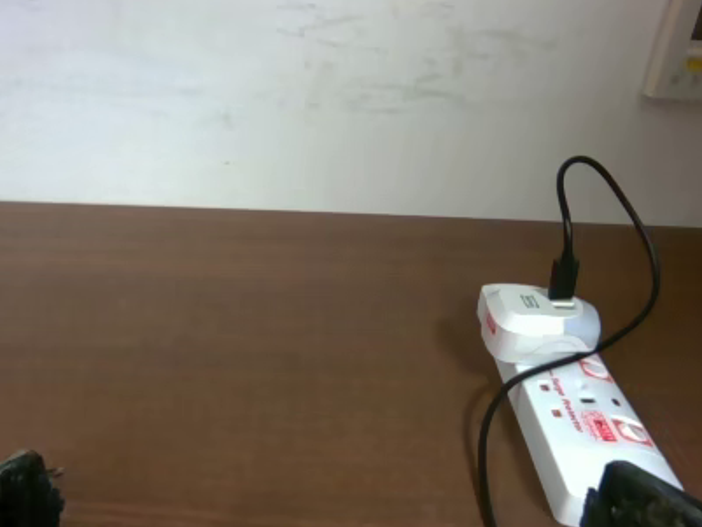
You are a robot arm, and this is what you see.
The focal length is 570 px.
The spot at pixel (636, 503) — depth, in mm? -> 83
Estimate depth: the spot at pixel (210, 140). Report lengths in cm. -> 58.6
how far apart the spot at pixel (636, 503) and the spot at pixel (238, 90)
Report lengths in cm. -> 54.5
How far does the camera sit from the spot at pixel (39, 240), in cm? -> 53.0
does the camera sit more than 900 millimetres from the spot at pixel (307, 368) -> no
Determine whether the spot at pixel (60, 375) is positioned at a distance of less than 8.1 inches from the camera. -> no
